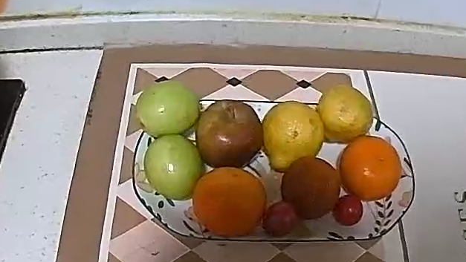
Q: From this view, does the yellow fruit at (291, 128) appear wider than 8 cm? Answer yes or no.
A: No.
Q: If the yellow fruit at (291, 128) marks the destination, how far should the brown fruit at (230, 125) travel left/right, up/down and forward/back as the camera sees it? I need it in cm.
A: 5.7 cm right, 0.3 cm down and 0.5 cm back.
